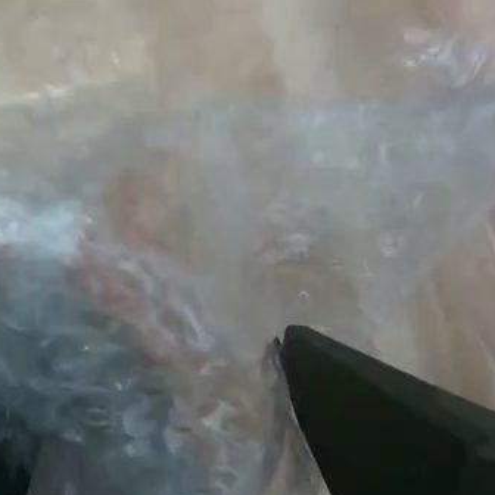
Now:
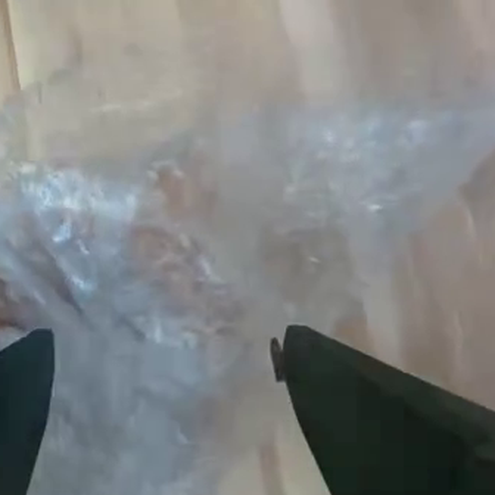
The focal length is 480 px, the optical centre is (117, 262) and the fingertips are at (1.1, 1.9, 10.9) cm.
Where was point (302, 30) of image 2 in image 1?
[278, 28]
